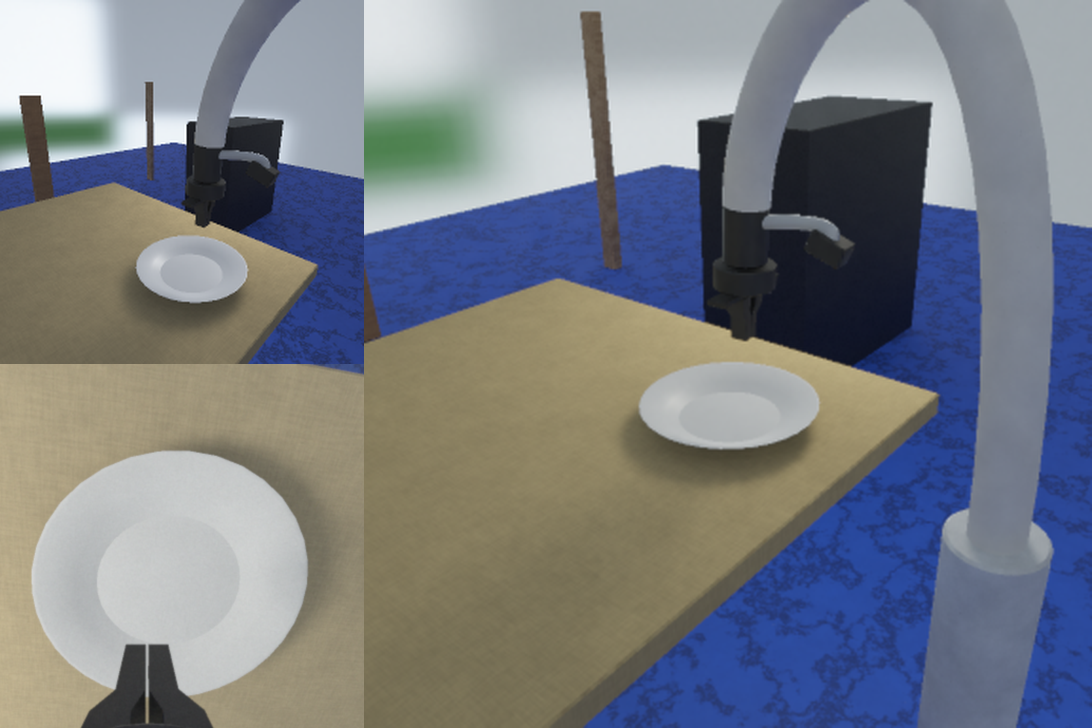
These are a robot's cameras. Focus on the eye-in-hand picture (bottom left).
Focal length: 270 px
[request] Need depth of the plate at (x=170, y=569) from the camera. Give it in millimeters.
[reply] 217 millimeters
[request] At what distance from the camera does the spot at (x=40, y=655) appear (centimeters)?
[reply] 23.0 centimeters
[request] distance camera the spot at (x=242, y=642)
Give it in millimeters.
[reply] 238 millimeters
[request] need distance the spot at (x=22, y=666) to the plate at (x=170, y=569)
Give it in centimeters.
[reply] 16.9 centimeters
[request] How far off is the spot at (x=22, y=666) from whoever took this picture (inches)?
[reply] 9.1 inches
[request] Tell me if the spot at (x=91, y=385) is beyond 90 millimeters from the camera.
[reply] Yes
